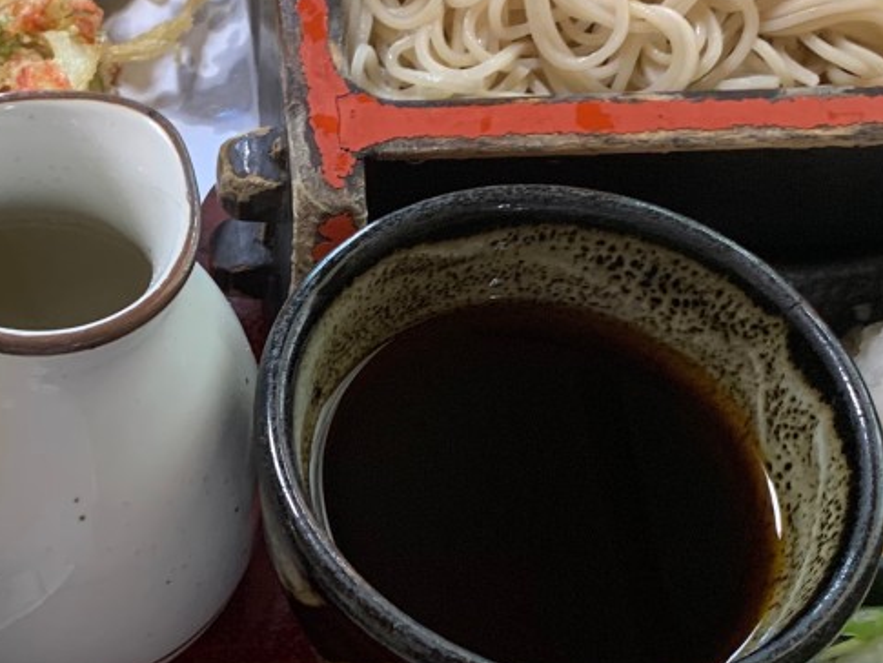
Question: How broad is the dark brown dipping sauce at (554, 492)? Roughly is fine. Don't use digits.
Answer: seven centimetres

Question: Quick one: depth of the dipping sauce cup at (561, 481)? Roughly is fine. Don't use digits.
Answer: thirty-three centimetres

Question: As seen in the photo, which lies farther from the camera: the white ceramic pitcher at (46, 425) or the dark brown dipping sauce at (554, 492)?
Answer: the dark brown dipping sauce

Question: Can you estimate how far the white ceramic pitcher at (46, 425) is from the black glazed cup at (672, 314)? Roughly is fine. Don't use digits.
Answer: ten centimetres

